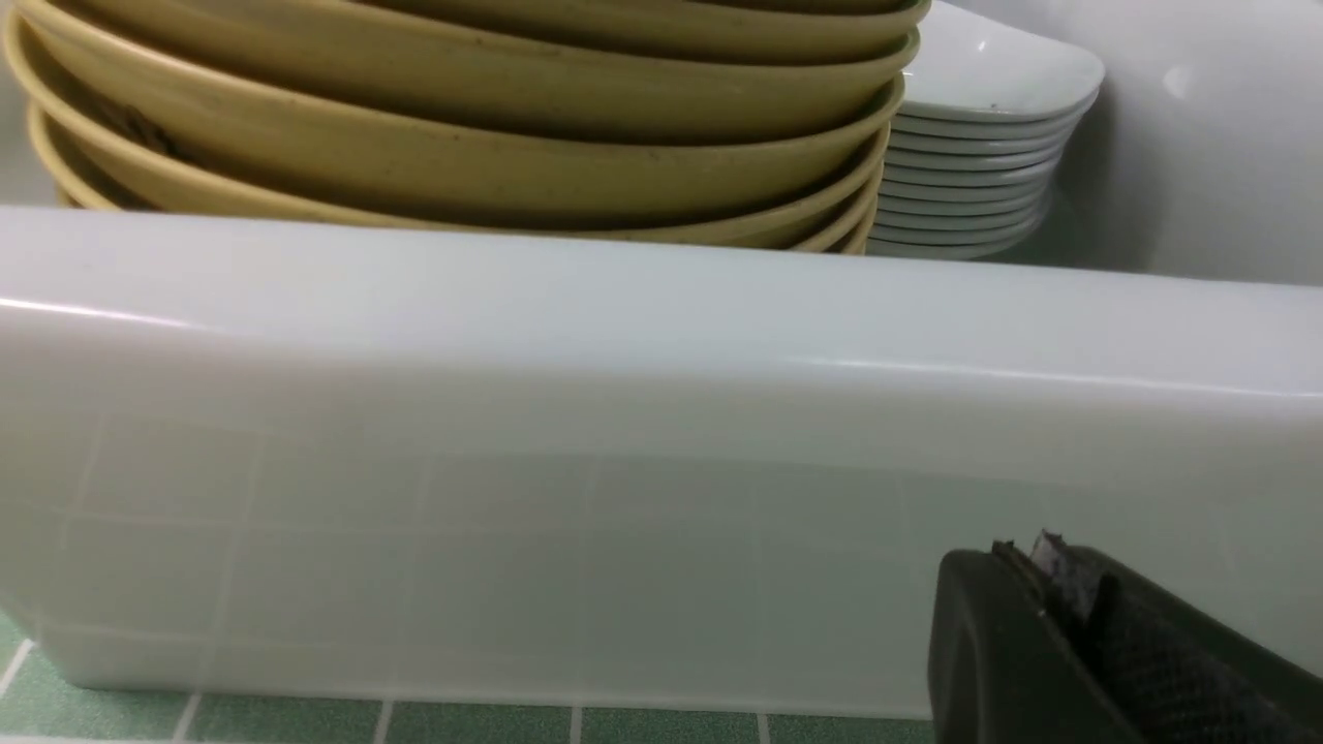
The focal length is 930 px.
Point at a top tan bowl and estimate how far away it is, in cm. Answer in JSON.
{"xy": [388, 60], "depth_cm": 15.0}
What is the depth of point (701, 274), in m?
0.137
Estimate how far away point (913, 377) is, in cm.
12.6
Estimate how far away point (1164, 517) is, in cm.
14.7
